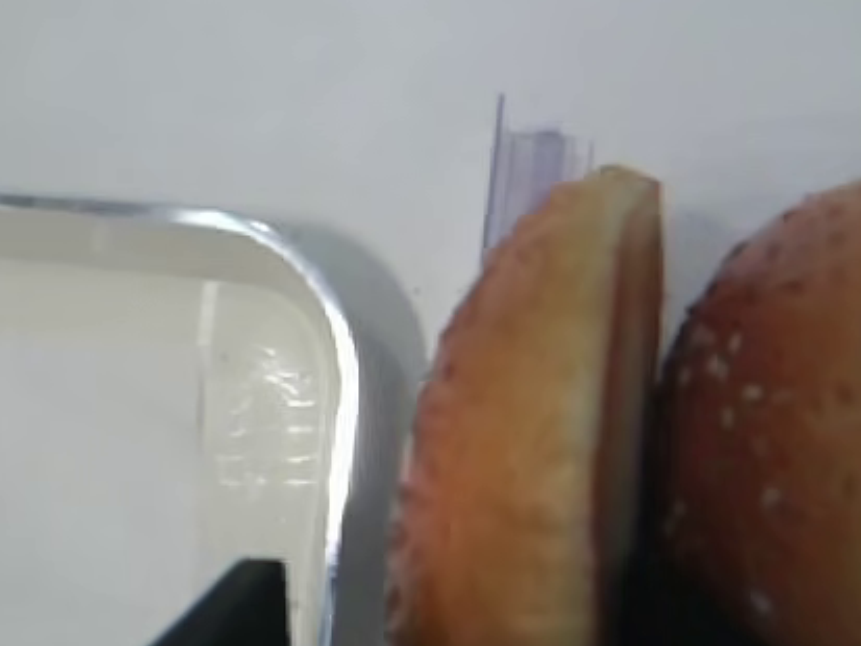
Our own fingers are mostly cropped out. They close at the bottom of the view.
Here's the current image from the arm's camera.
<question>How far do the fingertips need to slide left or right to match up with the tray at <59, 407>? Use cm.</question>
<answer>7.8 to the left</answer>
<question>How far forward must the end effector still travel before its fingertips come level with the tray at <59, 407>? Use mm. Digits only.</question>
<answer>86</answer>
